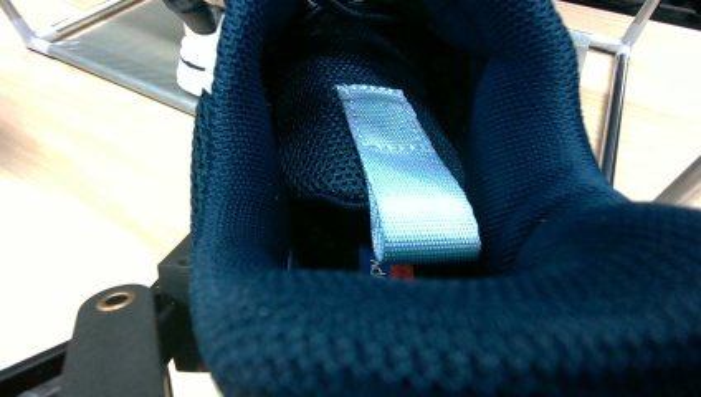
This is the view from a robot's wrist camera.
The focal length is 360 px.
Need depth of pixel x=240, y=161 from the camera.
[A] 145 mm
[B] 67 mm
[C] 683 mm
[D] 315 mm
B
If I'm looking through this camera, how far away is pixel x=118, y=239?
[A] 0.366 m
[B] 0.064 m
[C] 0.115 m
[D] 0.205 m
D
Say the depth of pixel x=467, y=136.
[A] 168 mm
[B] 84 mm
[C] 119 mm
B
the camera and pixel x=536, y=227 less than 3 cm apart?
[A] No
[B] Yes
A
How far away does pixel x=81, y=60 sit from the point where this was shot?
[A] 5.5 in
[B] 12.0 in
B
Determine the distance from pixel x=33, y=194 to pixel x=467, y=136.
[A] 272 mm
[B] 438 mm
A
